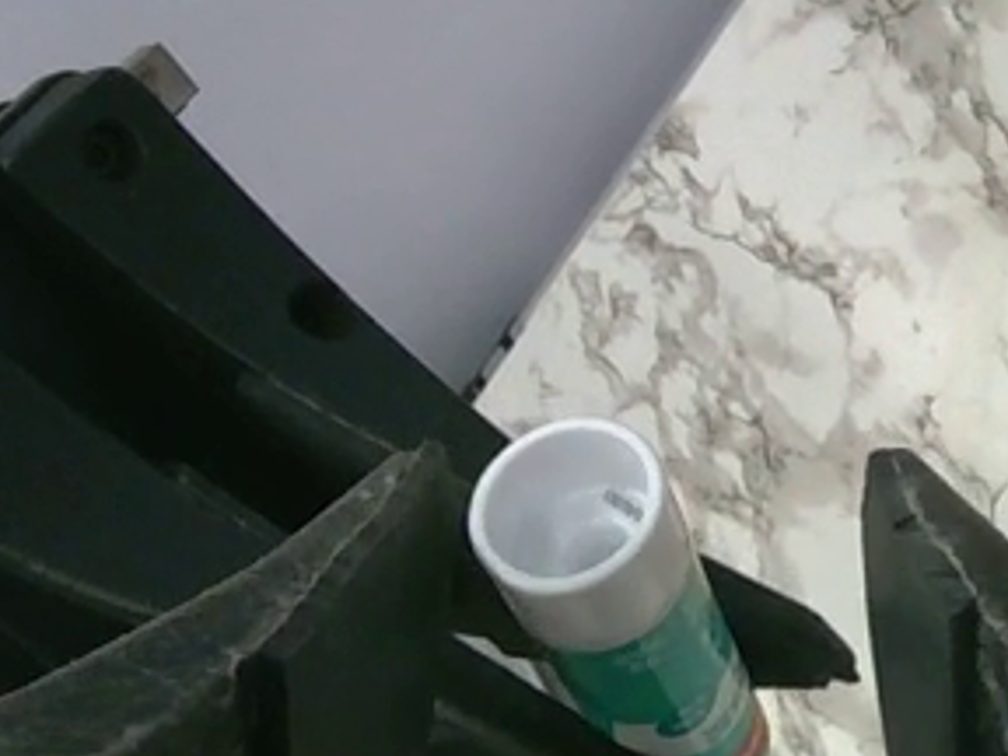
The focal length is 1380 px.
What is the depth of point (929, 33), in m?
0.619
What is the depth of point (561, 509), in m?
0.137
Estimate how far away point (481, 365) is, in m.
0.821
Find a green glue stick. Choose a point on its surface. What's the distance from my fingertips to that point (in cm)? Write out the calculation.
Where the fingertips would meet: pixel (653, 480), depth ≈ 14.9 cm
Green glue stick: pixel (673, 680), depth ≈ 14.8 cm
Forward = object depth - fingertip depth = 14.8 - 14.9 = -0.1 cm
Right of the fingertips ≈ 0.2 cm
Down from the fingertips ≈ 2.1 cm
Distance = √(forward² + right² + down²) = √((-0.1)² + 0.2² + 2.1²) = 2.1 cm
